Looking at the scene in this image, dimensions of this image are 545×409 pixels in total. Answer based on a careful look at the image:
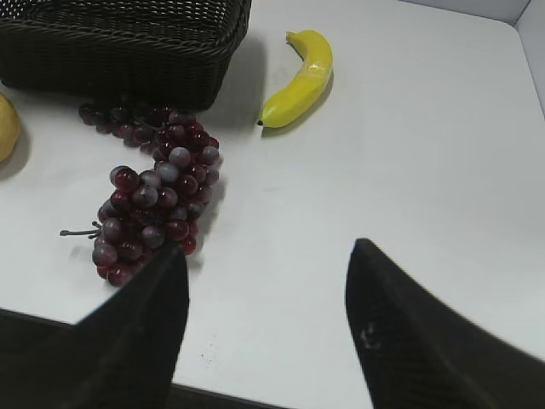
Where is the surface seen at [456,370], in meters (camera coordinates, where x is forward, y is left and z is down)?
(0.063, -0.027, 0.027)

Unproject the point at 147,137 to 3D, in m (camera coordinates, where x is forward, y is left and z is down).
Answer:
(0.428, 0.129, -0.053)

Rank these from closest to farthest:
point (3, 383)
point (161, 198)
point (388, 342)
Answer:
point (3, 383)
point (388, 342)
point (161, 198)

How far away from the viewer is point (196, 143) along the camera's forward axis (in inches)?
15.17

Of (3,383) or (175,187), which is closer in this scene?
(3,383)

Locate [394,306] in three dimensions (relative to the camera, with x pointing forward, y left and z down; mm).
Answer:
(85, -24, 24)

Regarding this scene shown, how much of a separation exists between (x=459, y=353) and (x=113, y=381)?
5.5cm

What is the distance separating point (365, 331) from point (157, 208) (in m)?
0.266

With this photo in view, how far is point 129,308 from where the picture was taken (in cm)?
8.4

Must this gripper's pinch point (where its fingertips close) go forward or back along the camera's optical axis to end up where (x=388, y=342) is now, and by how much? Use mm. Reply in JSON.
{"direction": "back", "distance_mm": 34}

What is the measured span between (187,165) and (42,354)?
29.7cm

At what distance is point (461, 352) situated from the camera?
0.225 ft

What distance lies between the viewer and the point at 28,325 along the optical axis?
317 millimetres

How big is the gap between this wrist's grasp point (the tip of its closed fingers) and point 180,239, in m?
0.237

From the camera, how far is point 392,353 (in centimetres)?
8.5

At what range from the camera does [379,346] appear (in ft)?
0.309

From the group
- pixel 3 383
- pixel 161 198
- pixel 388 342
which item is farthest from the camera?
pixel 161 198

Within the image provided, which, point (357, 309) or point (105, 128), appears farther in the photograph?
point (105, 128)

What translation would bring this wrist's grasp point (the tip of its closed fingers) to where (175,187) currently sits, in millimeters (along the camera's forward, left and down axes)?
(233, 82, -26)

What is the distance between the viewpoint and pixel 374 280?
9.5 centimetres

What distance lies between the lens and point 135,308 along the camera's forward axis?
0.084 meters

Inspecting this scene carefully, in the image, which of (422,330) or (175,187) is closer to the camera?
(422,330)

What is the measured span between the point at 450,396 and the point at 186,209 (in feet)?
1.044

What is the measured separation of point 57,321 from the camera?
31.9cm

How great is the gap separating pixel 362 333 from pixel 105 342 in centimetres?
6.2

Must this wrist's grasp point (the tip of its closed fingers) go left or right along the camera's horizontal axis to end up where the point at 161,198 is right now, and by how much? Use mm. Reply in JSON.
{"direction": "left", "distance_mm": 90}
